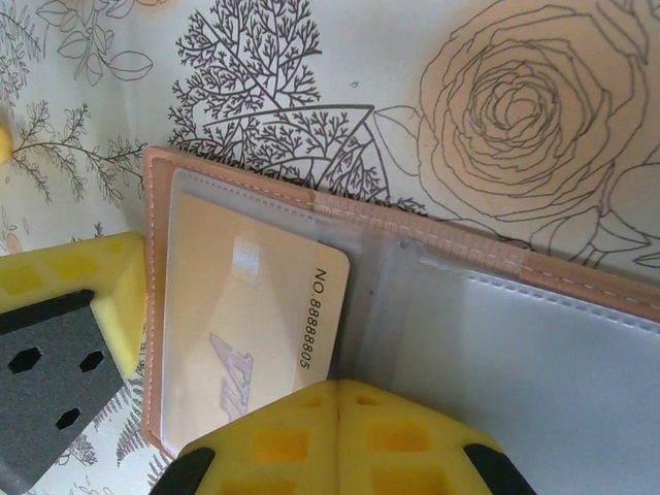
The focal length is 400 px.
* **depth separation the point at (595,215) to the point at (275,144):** 3.1 cm
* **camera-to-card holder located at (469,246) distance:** 7.7 cm
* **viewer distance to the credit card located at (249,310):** 10.5 cm
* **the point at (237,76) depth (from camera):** 10.0 cm
